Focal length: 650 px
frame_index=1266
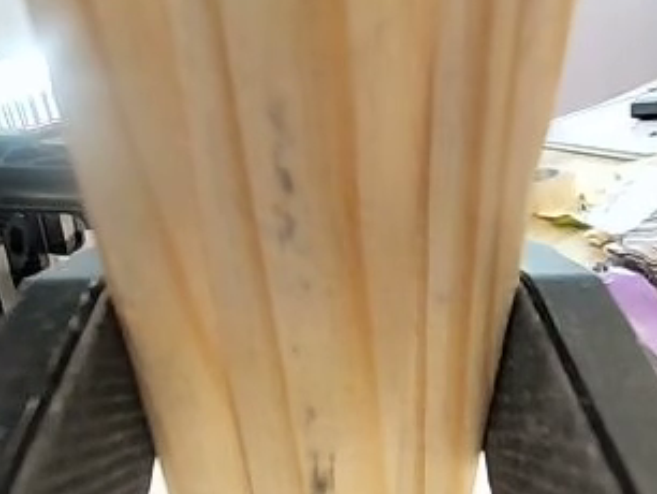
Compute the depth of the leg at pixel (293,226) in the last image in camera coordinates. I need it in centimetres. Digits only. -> 6.0
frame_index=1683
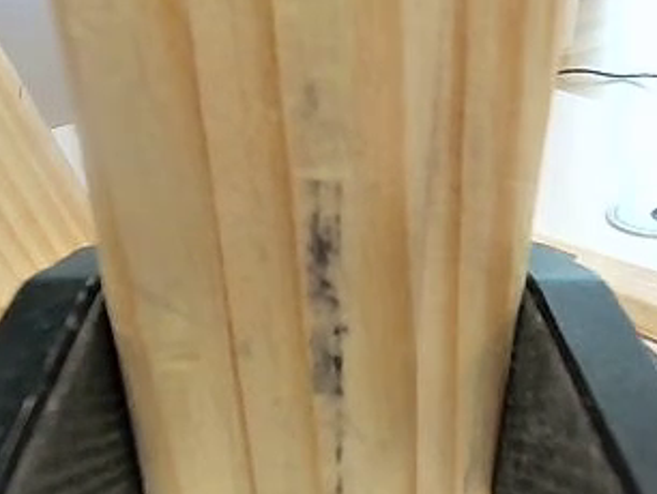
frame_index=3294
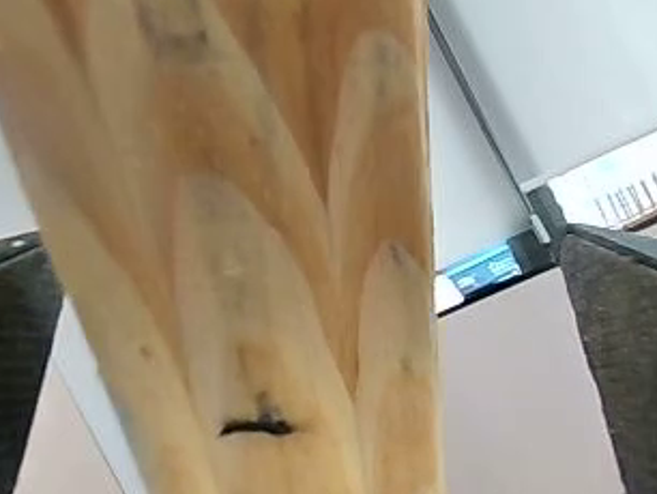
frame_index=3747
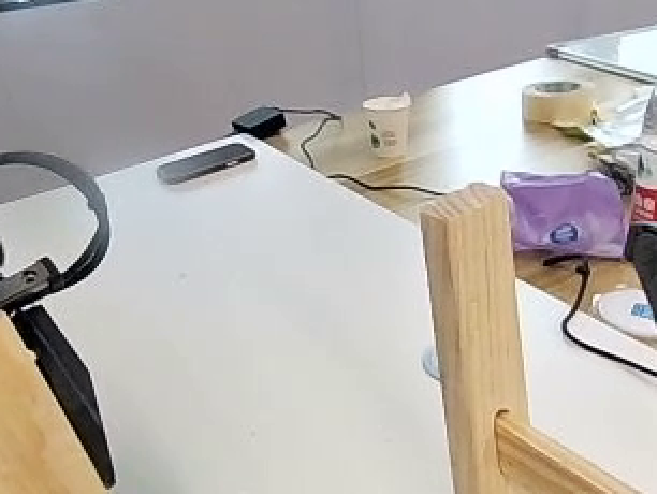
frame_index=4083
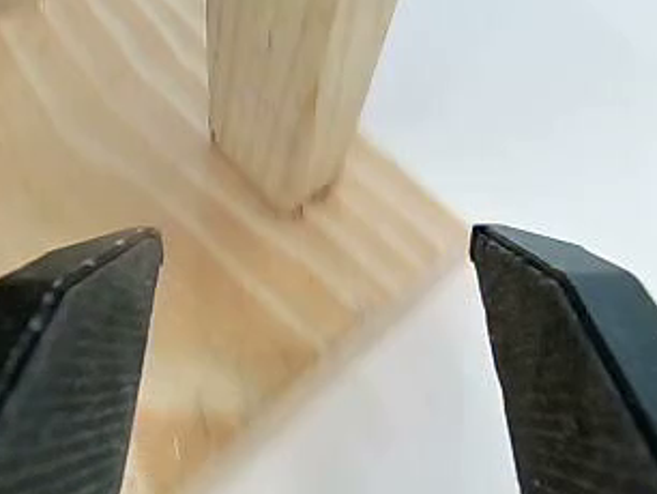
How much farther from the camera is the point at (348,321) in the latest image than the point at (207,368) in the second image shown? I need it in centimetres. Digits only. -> 9.2
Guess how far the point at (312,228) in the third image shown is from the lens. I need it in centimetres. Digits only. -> 7.2
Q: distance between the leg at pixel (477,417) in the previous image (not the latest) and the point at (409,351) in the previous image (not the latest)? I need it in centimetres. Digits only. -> 31.7
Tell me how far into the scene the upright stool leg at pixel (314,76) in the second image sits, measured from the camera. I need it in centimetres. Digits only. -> 5.6
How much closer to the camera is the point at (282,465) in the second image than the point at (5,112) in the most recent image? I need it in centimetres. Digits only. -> 12.4
